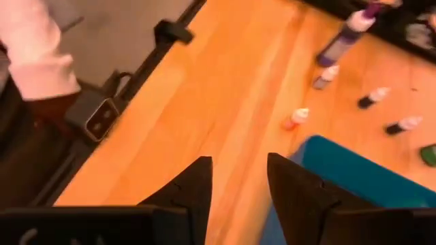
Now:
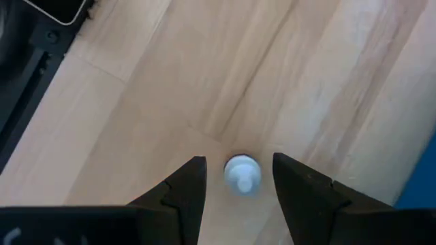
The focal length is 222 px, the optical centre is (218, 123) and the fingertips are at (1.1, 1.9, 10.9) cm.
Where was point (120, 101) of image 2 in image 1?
[120, 180]
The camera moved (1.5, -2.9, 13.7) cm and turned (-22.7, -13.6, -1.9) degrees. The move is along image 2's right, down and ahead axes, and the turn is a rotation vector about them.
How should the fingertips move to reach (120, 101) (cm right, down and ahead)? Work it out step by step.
In image 1: (120, 180)
Lens distortion: small
Without the rotation = (120, 180) rotated by (22.7, 13.6, 1.9) degrees = (179, 87)
Disparity in x = 179 - 120 = 59 px
Pixels from centre = 179 - 218 = -39 px
Depth = (focal length * move right - pixels from centre * move ahead) / disparity = (222 * 1.5 - (-39) * 13.7) / 59 = (333 - (-534.3)) / 59 = 867.3 / 59 = 14.7 cm
Right of the camera = (x - centre x) * depth / focal length = (120 - 218) * 14.7 / 222 = -6.5 cm
Down from the camera = (y - centre y) * depth / focal length = (101 - 123) * 14.7 / 222 = -1.5 cm
From the fingertips = (right, down, depth) - fingertips = (-6.5, -1.5, 14.7) - (1.1, 1.9, 10.9) = (-7.6, -3.4, 3.8) cm
Would closing now pinch that exact spot? no
